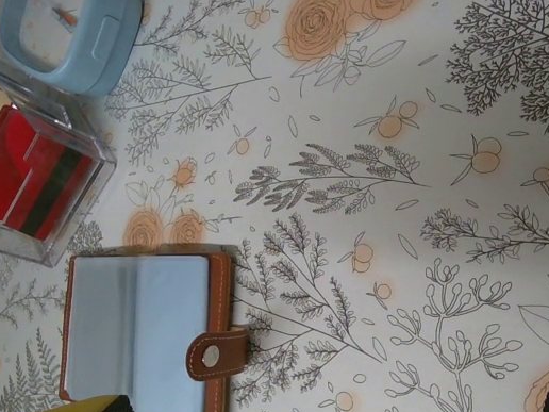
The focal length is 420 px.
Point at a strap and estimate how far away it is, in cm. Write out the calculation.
Location: (217, 355)
Edge pixels: (214, 332), (223, 377)
Size in the image = √((223 − 214)² + (377 − 332)²) = 46 px
Physical size ≈ 2.3 cm
Depth = focal length × physical size / size in the image = 420 × 2.3 / 46 = 21.0 cm
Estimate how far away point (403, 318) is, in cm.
18.3
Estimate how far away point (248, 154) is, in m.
0.234
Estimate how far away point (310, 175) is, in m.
0.213
